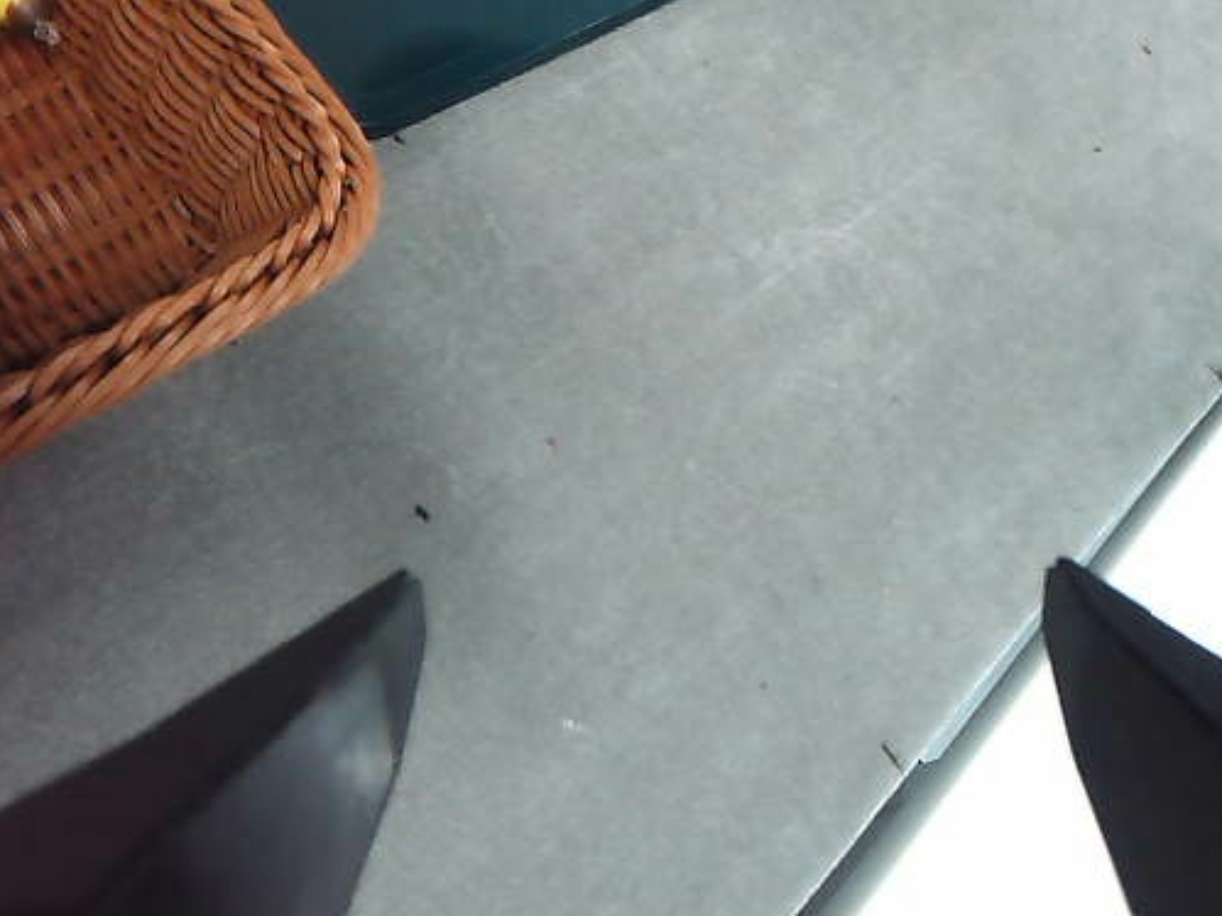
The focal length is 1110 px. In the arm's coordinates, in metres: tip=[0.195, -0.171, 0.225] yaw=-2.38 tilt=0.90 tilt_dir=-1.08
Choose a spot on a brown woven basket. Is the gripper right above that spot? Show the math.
Brown woven basket: pixel (167, 180)
Spot straight below the gripper: (495, 792)
Offset right in the picture ~ -0.109 m
Offset up in the picture ~ 0.152 m
Picture right, in the arm's axes = (cos(yaw), sin(yaw)) = (cos(-2.38), sin(-2.38)) = (-0.724, -0.690)
Picture up, in the arm's axes = (-sin(yaw), cos(yaw)) = (0.690, -0.724)
Move = offset right * picture right + offset up * picture up = -0.109 * (-0.724, -0.690) + 0.152 * (0.690, -0.724) = (0.184, -0.035) m
New position = tip + move = (0.195, -0.171) + (0.184, -0.035) = (0.379, -0.206) m
Distance to move = sqrt(0.184**2 + (-0.035)**2) = 0.187 m
Lined up (within 0.02 m)? 0.187 >= 0.02, so no
